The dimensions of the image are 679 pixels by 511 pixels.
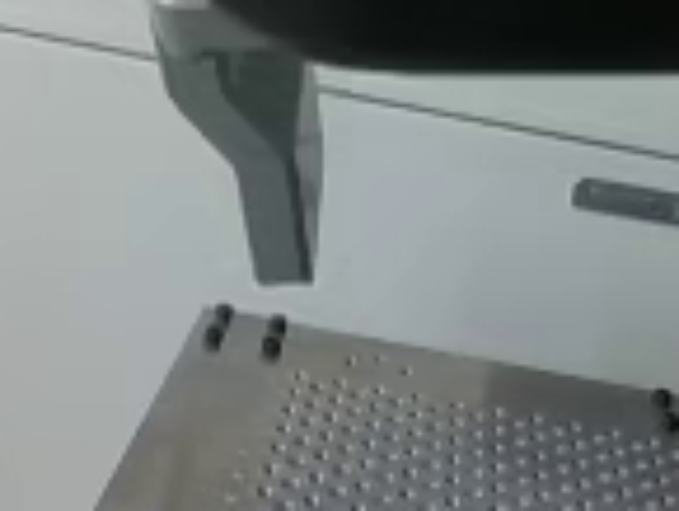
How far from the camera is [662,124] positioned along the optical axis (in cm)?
123.6

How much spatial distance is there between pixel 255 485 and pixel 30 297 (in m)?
0.723

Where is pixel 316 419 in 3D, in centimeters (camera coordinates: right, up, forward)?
(-1.1, -7.7, 67.7)

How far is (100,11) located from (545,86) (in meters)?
0.404

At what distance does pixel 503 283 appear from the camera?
4.063 feet

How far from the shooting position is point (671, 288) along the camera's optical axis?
4.007 feet

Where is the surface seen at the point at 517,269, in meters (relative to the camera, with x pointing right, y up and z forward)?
(0.155, -0.013, 1.232)

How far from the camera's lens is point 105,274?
1.277 metres

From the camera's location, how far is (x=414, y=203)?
1222mm

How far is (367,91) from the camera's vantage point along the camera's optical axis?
1203 mm

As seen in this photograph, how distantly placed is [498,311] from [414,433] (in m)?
0.580

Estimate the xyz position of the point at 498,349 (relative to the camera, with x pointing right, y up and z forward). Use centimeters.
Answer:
(14.1, -8.3, 126.0)

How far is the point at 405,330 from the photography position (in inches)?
49.78

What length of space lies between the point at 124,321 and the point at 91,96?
0.677ft

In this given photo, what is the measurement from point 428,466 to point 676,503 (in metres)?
0.117

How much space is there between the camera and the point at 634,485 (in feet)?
2.189

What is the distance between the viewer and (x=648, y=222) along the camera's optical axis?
120.4 cm

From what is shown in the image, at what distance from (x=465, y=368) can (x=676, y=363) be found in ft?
1.764
